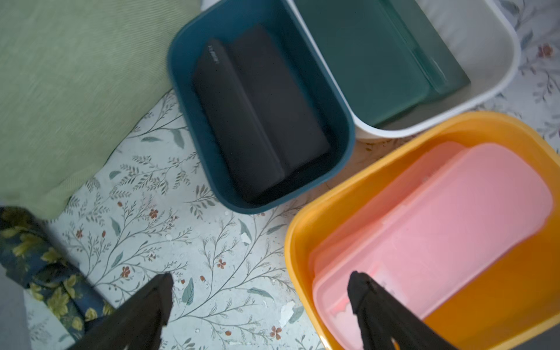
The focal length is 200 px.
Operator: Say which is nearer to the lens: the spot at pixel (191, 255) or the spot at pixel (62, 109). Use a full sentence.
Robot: Comparing the spot at pixel (191, 255) with the spot at pixel (62, 109), the nearer to the camera is the spot at pixel (62, 109).
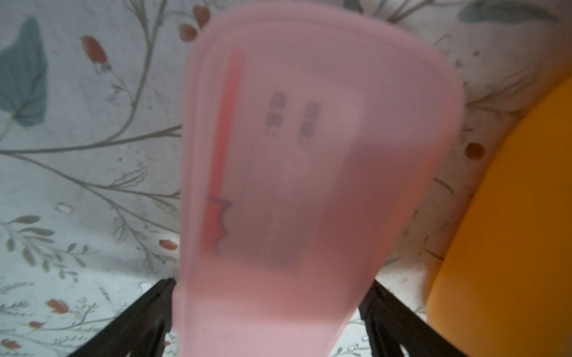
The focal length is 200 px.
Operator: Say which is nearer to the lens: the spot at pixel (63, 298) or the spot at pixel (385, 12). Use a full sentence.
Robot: Comparing the spot at pixel (63, 298) with the spot at pixel (385, 12), the nearer to the camera is the spot at pixel (385, 12).
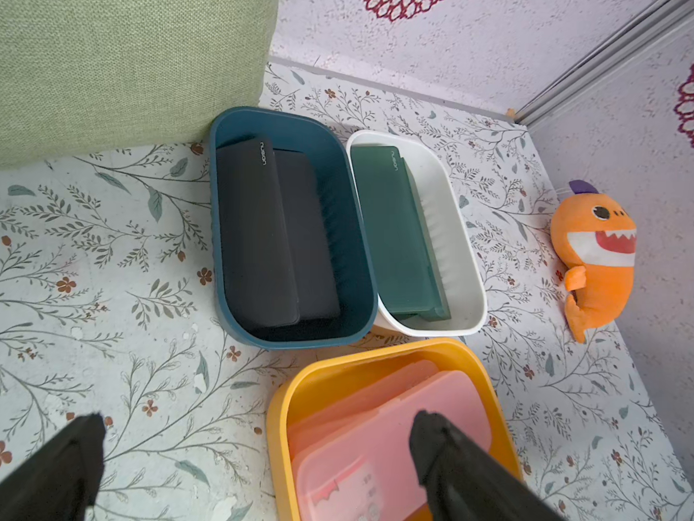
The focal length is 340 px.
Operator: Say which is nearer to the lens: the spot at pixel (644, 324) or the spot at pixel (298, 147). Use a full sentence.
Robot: Comparing the spot at pixel (644, 324) with the spot at pixel (298, 147), the nearer to the camera is the spot at pixel (298, 147).
